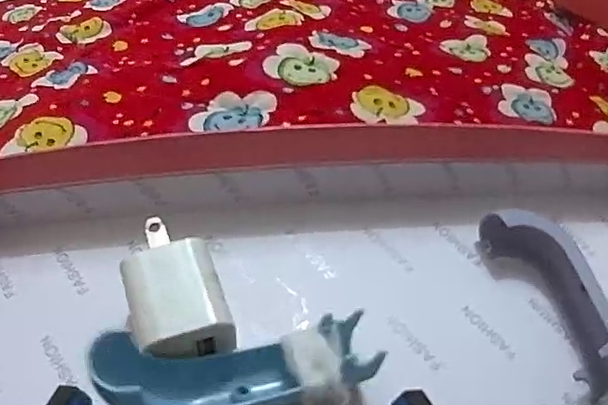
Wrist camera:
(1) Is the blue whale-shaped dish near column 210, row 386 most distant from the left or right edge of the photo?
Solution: Right.
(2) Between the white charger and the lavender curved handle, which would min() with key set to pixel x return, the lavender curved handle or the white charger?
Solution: The white charger.
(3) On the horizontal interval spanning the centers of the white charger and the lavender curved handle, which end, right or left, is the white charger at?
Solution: Left.
